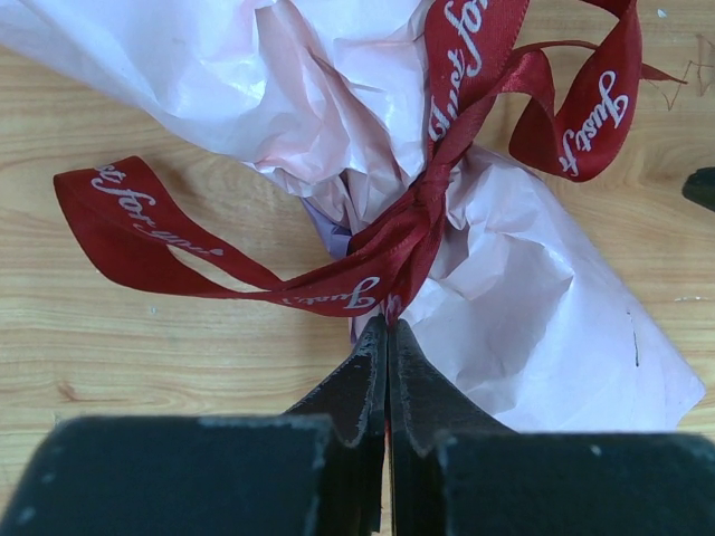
### What's the camera depth reading for pixel [55, 250]? Tell me briefly.
From the lens, pixel [55, 250] is about 186 mm away.

### What's the z-distance of pixel [623, 290] from the camera? Answer in a sentence.
The distance from the camera to pixel [623, 290] comes out to 148 mm.

### At which pixel can you see a dark red ribbon, and how far away, in mm?
[399, 248], 128 mm

